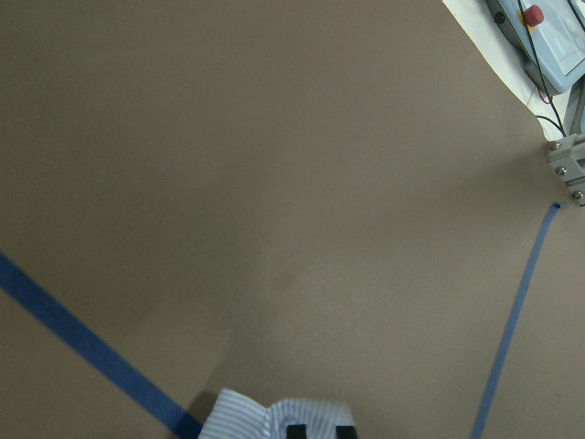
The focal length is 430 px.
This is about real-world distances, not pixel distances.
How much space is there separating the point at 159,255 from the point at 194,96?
0.308 ft

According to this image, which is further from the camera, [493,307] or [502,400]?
[493,307]

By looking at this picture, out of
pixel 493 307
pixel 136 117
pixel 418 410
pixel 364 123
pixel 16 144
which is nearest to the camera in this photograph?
pixel 16 144

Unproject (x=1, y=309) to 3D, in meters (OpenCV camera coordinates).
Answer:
(-0.119, 0.036, 0.173)

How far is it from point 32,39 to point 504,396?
36.7cm

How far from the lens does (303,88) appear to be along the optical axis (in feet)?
0.94

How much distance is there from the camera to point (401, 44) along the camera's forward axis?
351mm

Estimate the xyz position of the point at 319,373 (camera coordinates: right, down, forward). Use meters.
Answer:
(0.015, 0.084, 0.235)

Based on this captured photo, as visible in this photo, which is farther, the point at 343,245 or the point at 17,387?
the point at 343,245

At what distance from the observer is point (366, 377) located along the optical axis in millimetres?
250

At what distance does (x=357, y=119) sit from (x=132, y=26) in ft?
0.51

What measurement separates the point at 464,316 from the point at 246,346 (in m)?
0.17

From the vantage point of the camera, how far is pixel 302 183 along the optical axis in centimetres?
26.5

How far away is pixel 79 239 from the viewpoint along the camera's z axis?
0.19 meters

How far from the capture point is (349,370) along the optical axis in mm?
245

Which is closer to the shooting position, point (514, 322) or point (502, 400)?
point (502, 400)

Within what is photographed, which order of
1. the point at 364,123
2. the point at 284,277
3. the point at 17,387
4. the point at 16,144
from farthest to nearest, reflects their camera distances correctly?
the point at 364,123, the point at 284,277, the point at 16,144, the point at 17,387

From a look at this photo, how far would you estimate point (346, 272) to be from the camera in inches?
10.42

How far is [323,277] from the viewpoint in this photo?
0.26m

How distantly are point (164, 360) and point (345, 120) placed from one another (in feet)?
0.64

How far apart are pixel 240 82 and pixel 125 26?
7.0 cm

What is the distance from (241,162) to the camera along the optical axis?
248 mm

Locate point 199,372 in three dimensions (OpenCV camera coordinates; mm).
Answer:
(-45, 73, 206)
